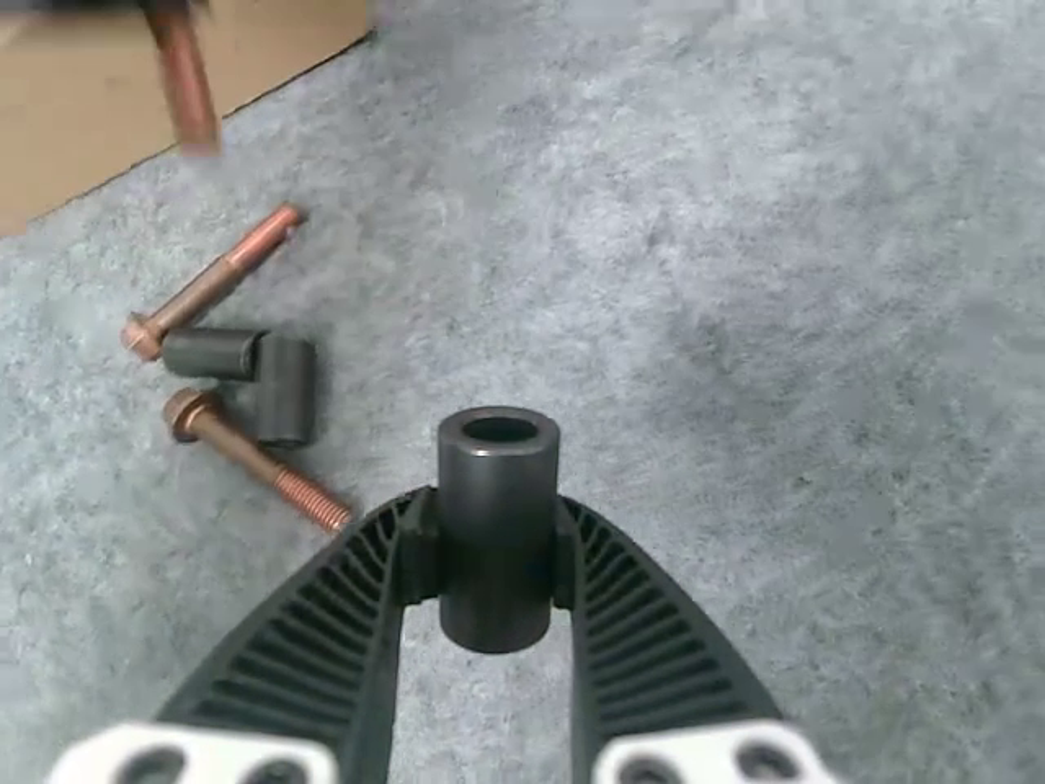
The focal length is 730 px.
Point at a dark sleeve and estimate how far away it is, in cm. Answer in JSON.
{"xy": [497, 484], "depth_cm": 11.1}
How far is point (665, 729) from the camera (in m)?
0.079
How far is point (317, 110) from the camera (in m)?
0.277
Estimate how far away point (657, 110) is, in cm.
24.0
